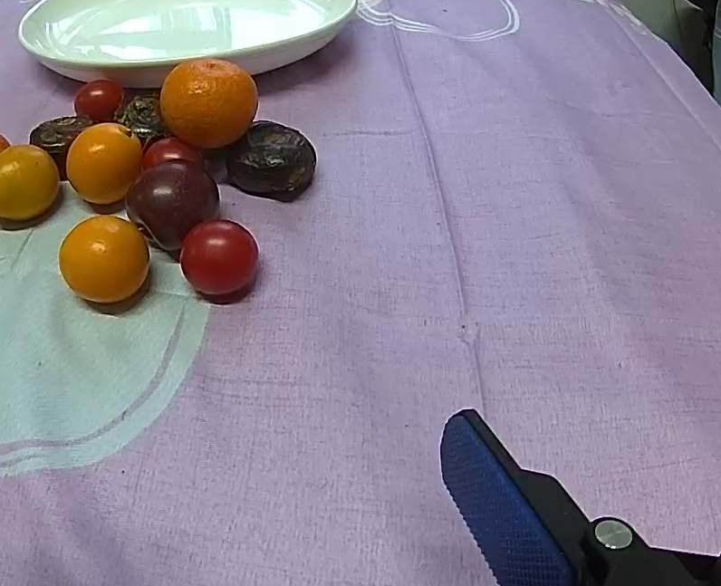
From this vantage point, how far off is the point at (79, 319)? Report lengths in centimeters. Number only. 20.1
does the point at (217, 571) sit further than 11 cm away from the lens yes
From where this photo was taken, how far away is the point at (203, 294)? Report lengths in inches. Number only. 8.6
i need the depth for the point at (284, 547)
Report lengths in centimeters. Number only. 15.5
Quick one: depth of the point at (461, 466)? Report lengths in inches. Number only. 4.4
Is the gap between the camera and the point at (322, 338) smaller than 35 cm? yes
